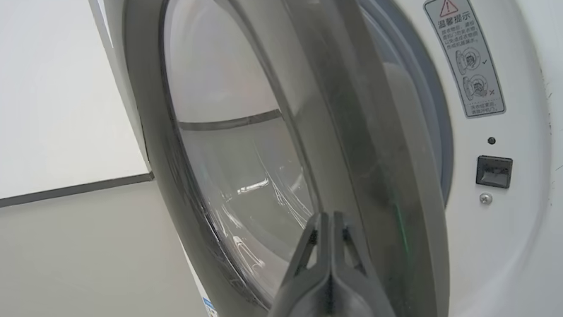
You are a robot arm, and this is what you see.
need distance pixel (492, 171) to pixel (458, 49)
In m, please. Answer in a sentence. The direct distance between pixel (492, 171) and pixel (458, 49) works out to 0.092 meters.
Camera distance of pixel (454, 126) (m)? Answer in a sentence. Pixel (454, 126) lies at roughly 0.249 meters from the camera.
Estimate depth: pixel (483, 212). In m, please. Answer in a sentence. Pixel (483, 212) appears at a camera distance of 0.254 meters.
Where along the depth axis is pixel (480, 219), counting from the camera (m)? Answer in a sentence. Pixel (480, 219) lies at roughly 0.258 meters from the camera.
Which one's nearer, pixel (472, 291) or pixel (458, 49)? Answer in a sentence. Of pixel (472, 291) and pixel (458, 49), the shallower in depth is pixel (458, 49).
